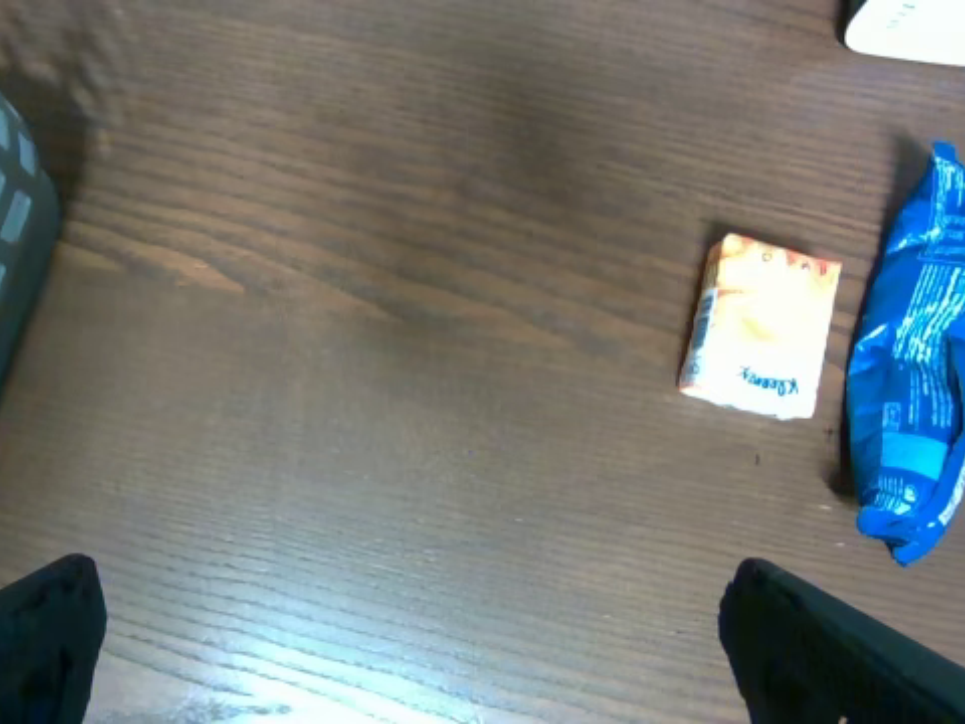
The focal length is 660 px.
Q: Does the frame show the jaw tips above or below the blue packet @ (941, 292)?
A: The jaw tips appear below the blue packet @ (941, 292) in the frame.
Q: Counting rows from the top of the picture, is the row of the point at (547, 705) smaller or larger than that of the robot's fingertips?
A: The row number is larger for the point at (547, 705).
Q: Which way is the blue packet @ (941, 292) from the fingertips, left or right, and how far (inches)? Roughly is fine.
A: I'd say 10 inches to the right.
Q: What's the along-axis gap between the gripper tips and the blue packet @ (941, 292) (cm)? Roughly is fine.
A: About 21 centimetres, forward only.
